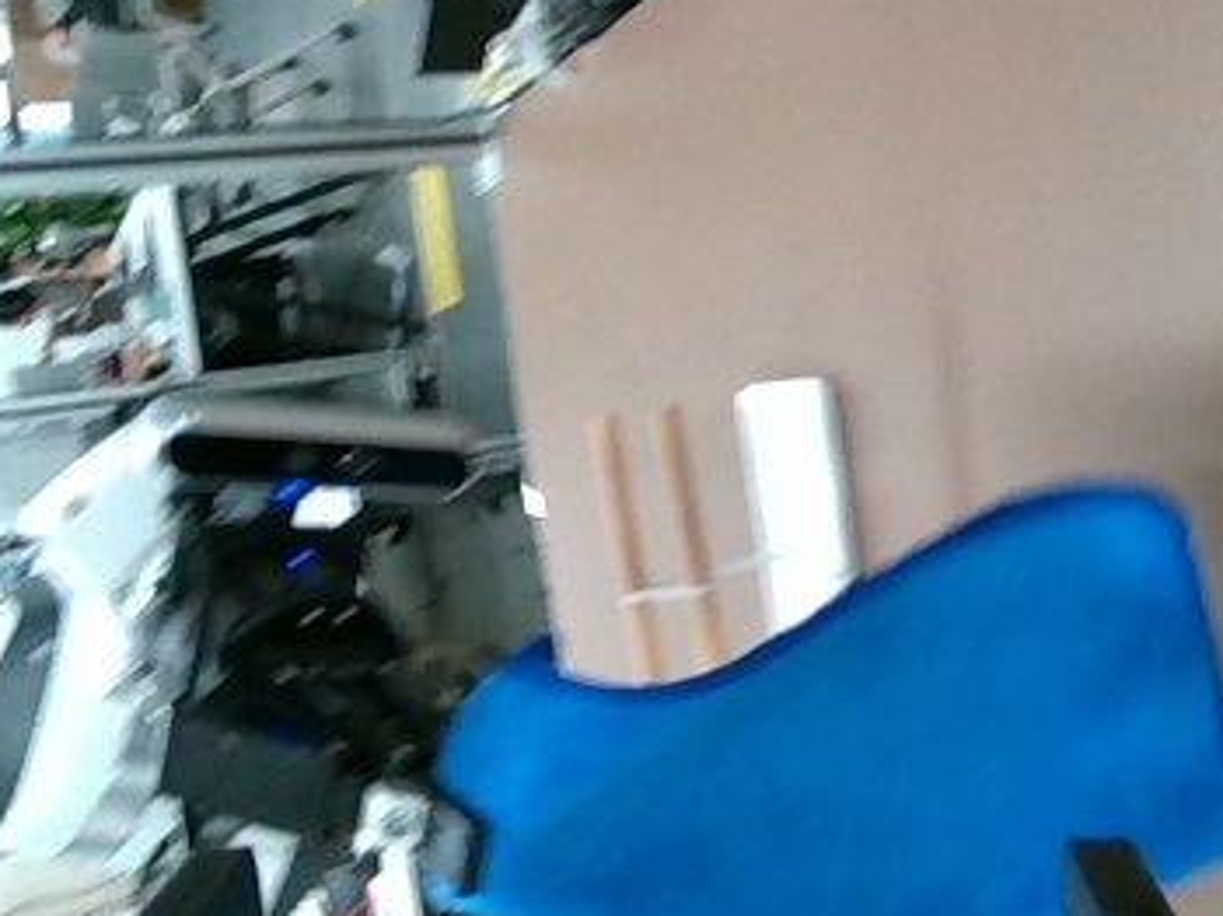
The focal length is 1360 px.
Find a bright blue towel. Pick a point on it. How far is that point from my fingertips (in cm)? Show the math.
Where the fingertips would meet: pixel (664, 865), depth ≈ 16.4 cm
Bright blue towel: pixel (808, 830), depth ≈ 43.5 cm
Ahead = object depth - fingertip depth = 43.5 - 16.4 = 27.1 cm
Right of the fingertips ≈ 2.9 cm
Down from the fingertips ≈ 8.8 cm
Straight-line distance = sqrt(ahead^2 + right^2 + down^2) = sqrt(27.1^2 + 2.9^2 + 8.8^2) = 28.6 cm
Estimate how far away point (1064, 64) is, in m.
0.68
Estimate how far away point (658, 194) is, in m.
1.10
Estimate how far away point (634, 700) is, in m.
0.44
